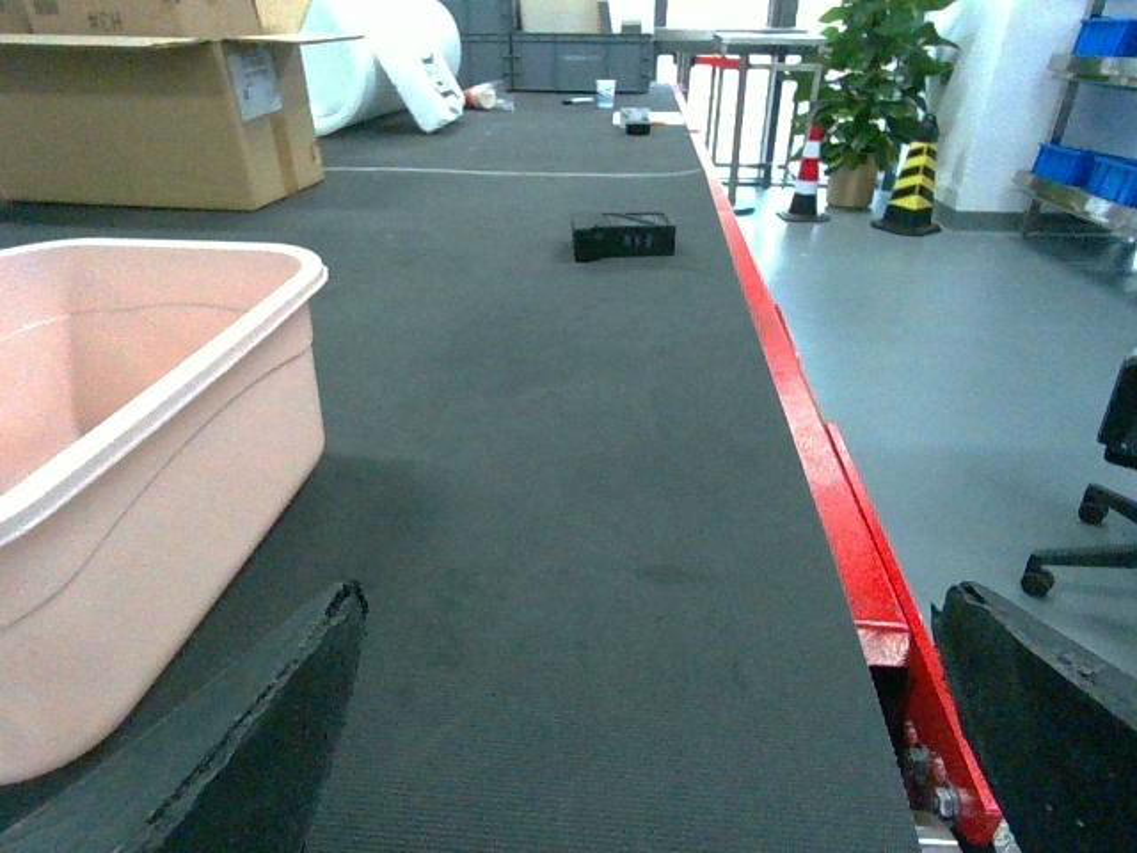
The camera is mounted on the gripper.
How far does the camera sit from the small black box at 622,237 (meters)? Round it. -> 0.94 m
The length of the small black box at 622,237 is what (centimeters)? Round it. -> 14 cm
